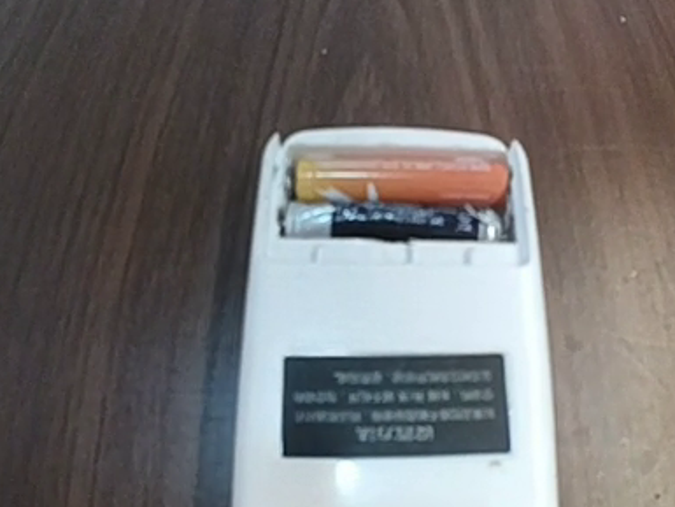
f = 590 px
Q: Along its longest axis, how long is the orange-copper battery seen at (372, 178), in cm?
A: About 4.2 centimeters.
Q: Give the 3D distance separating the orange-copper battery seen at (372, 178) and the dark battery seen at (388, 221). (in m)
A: Just about 0.010 meters.
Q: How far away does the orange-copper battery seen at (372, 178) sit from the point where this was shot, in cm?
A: Close to 11.2 centimeters.
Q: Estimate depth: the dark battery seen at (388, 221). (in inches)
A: I'd estimate 4.3 inches.
